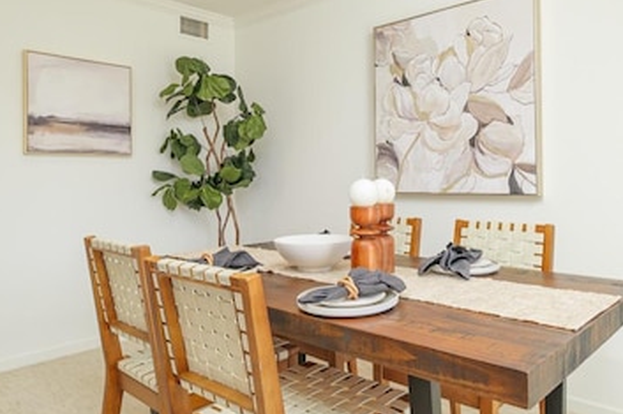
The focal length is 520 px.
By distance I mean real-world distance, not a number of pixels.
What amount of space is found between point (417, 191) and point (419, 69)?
70 cm

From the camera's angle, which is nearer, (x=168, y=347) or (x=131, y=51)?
(x=168, y=347)

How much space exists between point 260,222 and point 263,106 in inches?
35.6

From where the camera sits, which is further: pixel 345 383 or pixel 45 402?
pixel 45 402

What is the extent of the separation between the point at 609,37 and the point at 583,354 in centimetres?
166

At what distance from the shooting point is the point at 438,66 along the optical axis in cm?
276

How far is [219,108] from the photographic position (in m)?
4.20

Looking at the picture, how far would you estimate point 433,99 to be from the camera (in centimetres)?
281

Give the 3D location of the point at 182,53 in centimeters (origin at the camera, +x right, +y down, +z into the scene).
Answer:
(-95, -116, 399)

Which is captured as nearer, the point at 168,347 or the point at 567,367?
the point at 567,367

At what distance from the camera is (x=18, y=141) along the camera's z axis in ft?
10.8

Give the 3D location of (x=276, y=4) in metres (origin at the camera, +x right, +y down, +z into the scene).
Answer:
(-0.25, -1.50, 3.80)

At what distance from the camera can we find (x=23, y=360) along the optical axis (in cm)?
341

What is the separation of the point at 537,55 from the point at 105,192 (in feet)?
9.33

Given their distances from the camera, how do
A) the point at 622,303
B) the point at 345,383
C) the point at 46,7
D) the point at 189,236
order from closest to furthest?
the point at 622,303, the point at 345,383, the point at 46,7, the point at 189,236

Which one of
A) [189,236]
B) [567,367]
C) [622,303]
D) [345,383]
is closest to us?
[567,367]

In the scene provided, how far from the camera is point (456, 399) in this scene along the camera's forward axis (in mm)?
1633

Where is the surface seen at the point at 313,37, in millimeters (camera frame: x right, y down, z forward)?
(25, -1189, 3589)

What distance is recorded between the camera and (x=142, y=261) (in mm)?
1472

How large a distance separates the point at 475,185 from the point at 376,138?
0.75 meters

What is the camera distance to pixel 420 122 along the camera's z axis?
2.88 m

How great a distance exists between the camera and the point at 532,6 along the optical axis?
7.71 feet

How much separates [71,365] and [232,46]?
2.55 m
